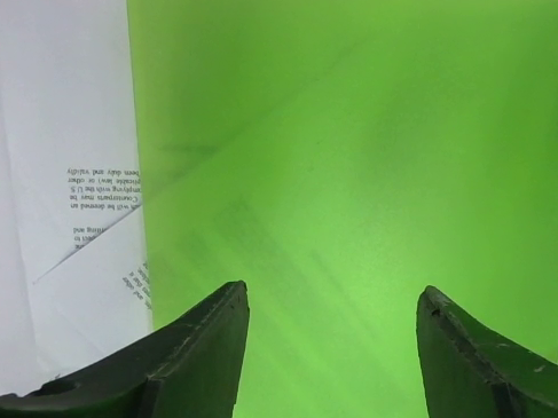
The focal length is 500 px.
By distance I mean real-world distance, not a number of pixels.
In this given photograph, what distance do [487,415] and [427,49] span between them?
20.1cm

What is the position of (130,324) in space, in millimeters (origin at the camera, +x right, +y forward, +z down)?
(-80, 273, 63)

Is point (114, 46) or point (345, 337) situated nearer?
point (114, 46)

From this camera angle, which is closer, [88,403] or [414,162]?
[88,403]

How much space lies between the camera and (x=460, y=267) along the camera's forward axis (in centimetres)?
26.8

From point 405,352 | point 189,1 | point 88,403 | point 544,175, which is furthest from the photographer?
point 405,352

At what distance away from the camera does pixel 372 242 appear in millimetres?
263

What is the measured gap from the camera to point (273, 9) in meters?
0.235

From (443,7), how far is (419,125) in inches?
2.21

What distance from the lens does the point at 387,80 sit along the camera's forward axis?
0.796 feet

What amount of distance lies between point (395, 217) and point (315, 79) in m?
0.082

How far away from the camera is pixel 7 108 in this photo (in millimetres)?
246

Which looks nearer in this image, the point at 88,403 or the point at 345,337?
the point at 88,403

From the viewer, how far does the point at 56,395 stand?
0.071m

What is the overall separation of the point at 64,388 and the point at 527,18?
25.2cm

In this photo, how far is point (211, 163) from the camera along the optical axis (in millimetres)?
252

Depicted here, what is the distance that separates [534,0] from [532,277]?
147mm

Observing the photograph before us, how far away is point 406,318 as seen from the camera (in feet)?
0.902

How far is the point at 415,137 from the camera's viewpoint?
24.9 centimetres

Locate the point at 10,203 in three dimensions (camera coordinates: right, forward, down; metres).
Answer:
(-0.131, 0.257, -0.002)

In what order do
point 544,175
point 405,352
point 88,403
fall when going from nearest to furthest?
point 88,403
point 544,175
point 405,352

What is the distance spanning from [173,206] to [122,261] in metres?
0.041

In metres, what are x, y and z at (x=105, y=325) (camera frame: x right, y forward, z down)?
(-0.092, 0.273, 0.063)
